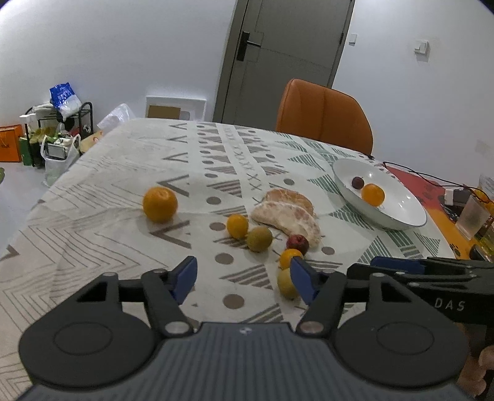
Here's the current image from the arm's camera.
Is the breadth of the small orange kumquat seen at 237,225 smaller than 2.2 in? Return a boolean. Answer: True
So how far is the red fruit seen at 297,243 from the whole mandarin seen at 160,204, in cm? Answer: 15.0 cm
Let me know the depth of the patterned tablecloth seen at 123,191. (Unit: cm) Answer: 26.4 cm
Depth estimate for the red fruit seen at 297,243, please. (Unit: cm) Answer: 23.7 cm
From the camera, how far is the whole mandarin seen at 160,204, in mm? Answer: 228 mm
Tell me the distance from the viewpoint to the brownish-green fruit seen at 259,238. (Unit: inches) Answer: 9.1 in
